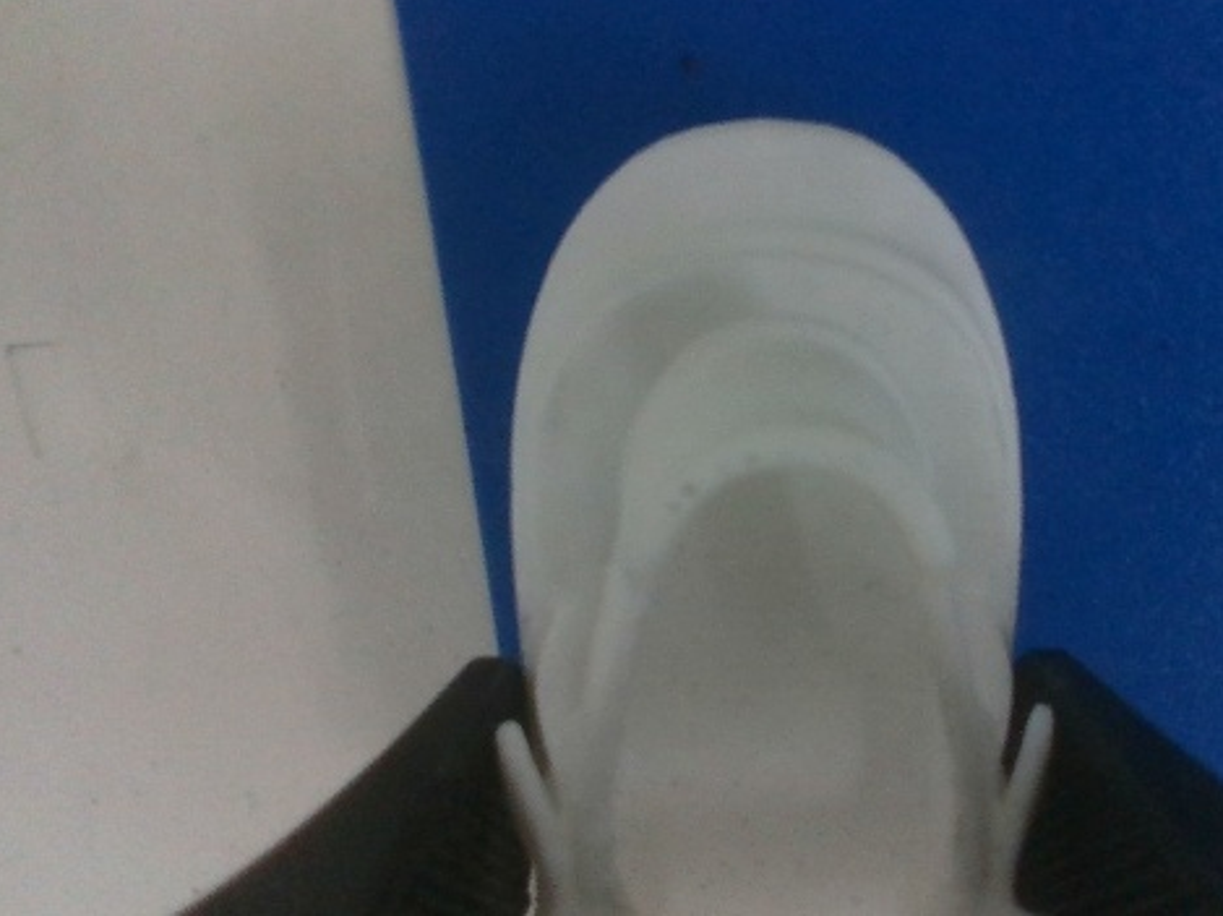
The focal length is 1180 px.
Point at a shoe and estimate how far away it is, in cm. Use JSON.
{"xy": [767, 442], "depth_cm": 11.8}
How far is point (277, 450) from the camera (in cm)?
14.9
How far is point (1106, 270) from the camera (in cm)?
12.1
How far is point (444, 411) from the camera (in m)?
0.142
